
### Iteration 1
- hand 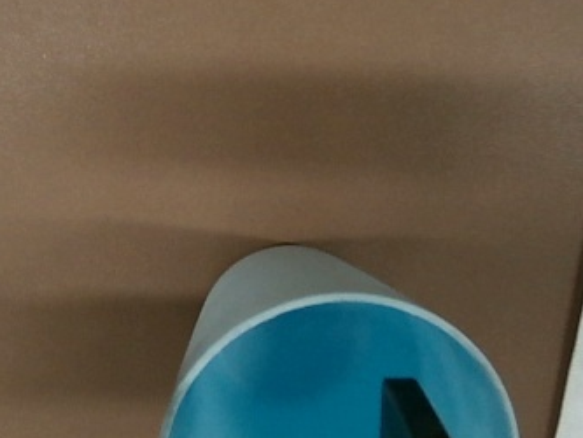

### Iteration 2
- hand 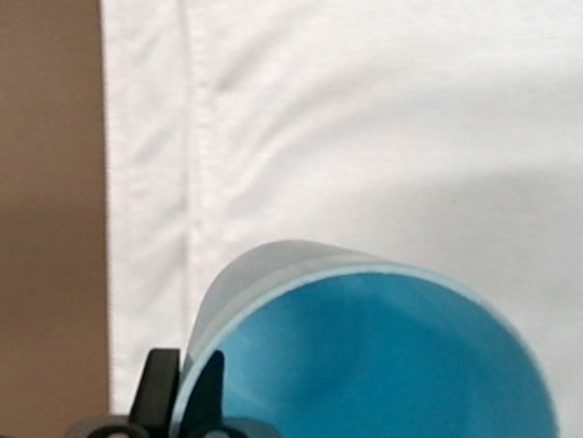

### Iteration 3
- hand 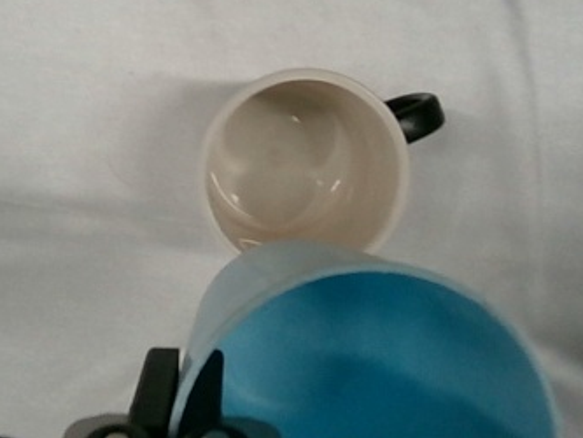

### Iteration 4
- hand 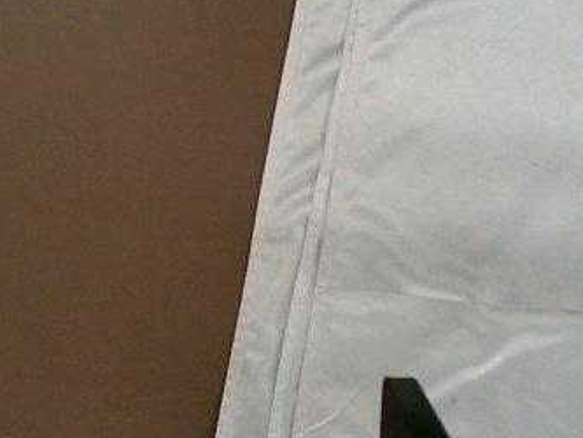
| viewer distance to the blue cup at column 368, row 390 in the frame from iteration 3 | 20.4 centimeters |
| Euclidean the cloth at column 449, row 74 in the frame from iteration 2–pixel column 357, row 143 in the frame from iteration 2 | 6.1 centimeters |
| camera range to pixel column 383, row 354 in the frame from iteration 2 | 20.4 centimeters |
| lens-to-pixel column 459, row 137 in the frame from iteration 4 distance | 55.8 centimeters |
